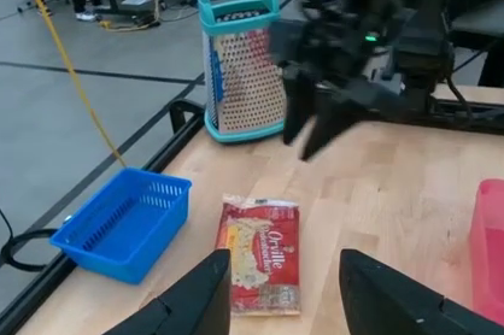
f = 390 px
[INFO] fingertips → the packet at (263, 253): 35 cm
